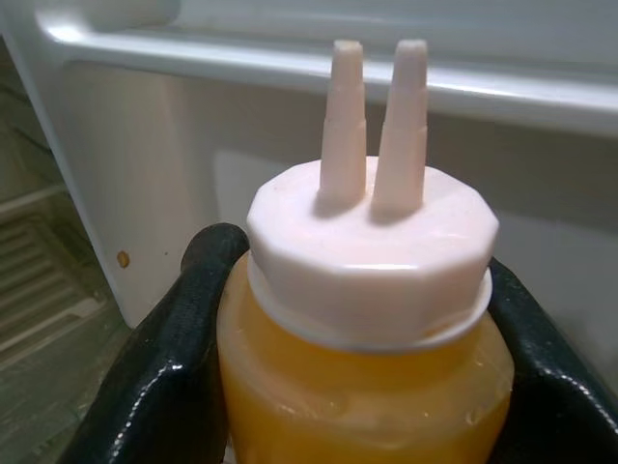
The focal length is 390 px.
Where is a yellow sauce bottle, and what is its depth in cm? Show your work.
Pixel: (346, 227)
Endpoints: (249, 252), (491, 252)
Size in the image = 491 - 249 = 242 px
Real size ~ 3.6 cm
Distance = focal length * real size / size in the image = 390 * 3.6 / 242 = 5.8 cm
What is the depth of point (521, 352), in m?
0.059
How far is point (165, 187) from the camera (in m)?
0.297
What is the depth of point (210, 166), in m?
0.288
